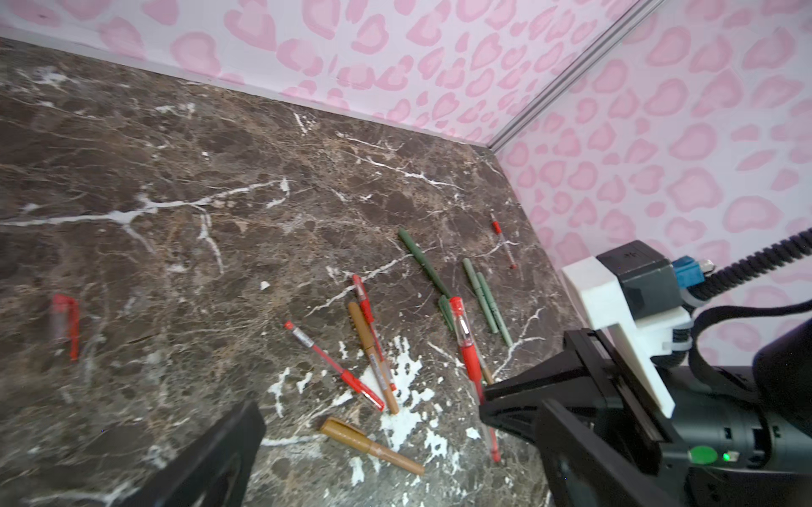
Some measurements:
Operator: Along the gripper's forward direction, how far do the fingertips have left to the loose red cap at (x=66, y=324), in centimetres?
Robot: Roughly 11.9 centimetres.
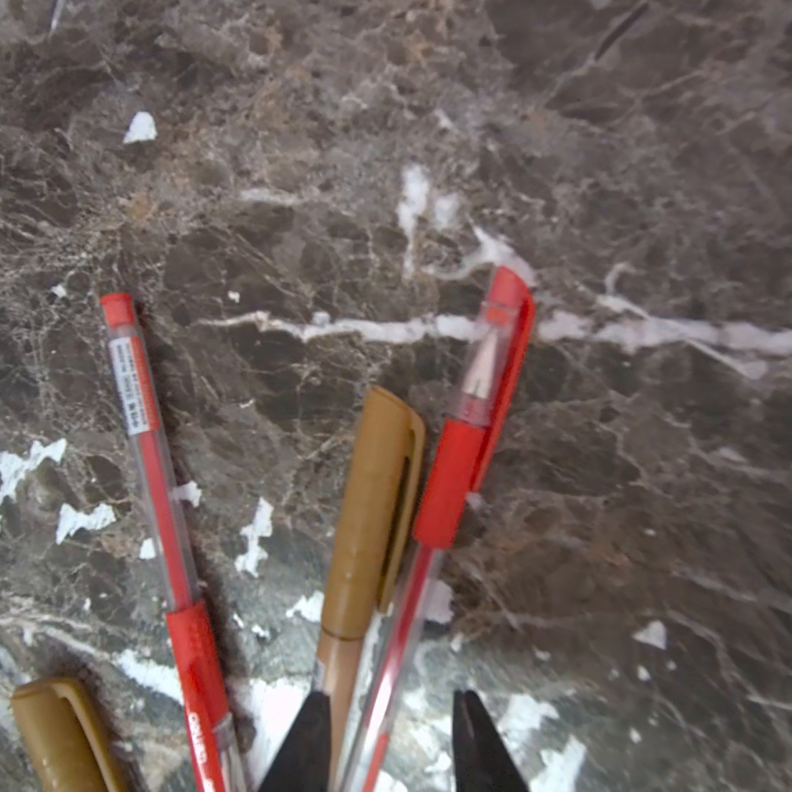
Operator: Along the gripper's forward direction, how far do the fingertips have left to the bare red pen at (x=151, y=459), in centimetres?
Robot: Roughly 5.2 centimetres.
